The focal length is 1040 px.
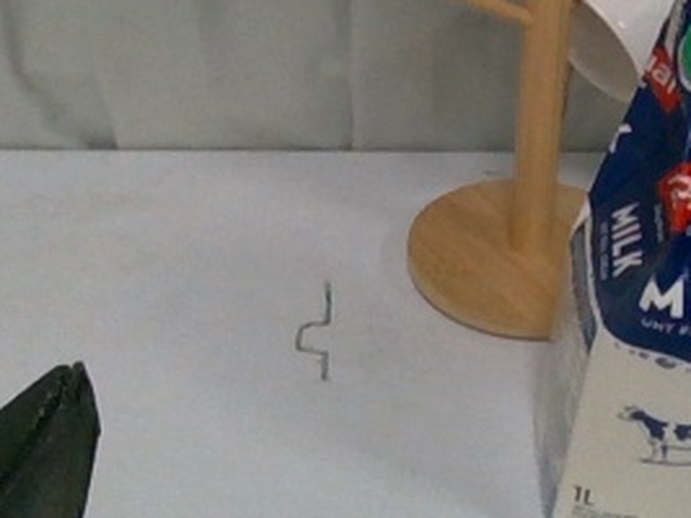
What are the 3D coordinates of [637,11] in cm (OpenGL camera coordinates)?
(13.0, 11.0, -44.6)

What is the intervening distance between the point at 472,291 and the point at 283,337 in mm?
94

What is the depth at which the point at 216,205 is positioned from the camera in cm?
60.3

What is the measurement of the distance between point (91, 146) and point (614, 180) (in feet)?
1.235

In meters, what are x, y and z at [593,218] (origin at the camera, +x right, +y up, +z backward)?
(0.092, 0.015, -0.379)

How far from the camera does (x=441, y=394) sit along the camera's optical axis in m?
0.472

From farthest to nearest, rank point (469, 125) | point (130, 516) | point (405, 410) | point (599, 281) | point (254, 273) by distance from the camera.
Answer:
point (469, 125) > point (254, 273) > point (405, 410) > point (130, 516) > point (599, 281)

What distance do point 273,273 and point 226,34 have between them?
137mm

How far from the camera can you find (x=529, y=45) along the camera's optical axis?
0.460 meters

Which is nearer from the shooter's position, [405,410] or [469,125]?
[405,410]

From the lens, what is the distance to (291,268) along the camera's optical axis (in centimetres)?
55.2

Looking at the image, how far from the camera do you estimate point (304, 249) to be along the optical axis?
0.564 metres

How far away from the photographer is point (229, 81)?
59.9cm

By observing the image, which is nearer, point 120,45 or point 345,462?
point 345,462

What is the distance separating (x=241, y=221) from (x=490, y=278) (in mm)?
152

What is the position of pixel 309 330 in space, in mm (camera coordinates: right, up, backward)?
(-17, -34, -510)

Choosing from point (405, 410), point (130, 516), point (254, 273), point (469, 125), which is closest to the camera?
point (130, 516)

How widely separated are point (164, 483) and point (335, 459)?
70mm

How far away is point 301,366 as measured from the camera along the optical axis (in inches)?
19.29

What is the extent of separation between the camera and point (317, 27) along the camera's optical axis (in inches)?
22.41

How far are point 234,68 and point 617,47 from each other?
0.748 ft

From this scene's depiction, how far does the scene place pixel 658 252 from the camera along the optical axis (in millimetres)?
314
